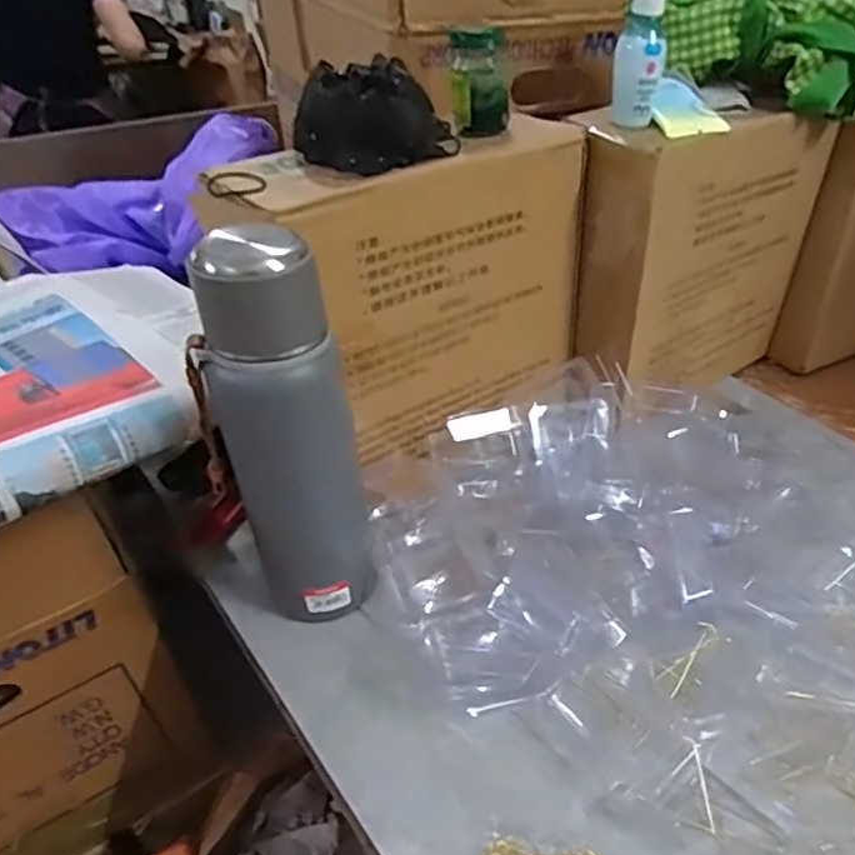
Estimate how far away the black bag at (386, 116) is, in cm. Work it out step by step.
Opposite edges: (292, 143), (460, 143)
Real size ≈ 11.5 cm
Apparent size = 460 - 292 = 168 px
Focal length ≈ 700 px
Depth = focal length * real size / apparent size = 700 * 11.5 / 168 = 47.9 cm
